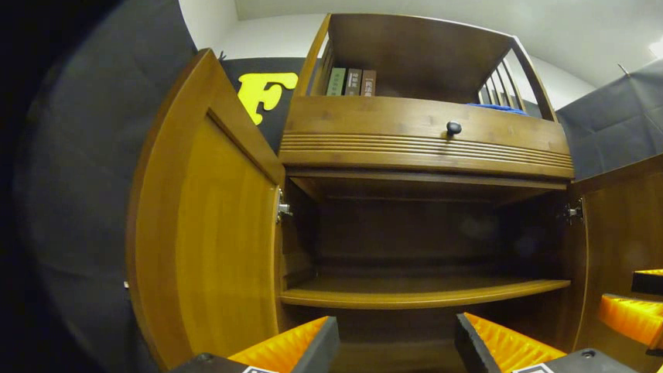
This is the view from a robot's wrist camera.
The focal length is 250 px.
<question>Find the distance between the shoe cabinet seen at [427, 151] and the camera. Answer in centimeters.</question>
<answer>The shoe cabinet seen at [427, 151] sits about 37.4 cm away.</answer>
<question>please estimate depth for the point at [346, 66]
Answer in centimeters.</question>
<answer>Roughly 80.4 cm.</answer>
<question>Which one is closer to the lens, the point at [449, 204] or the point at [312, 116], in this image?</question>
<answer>That's the point at [312, 116].</answer>
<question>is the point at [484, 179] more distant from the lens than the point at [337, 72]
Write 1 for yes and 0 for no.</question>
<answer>0</answer>
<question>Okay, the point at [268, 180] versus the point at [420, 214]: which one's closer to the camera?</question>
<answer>Should be the point at [268, 180].</answer>
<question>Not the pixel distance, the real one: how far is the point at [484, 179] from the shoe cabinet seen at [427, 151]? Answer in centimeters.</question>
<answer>They're about 11.7 cm apart.</answer>
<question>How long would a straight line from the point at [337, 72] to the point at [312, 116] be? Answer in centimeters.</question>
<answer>They're about 39.9 cm apart.</answer>
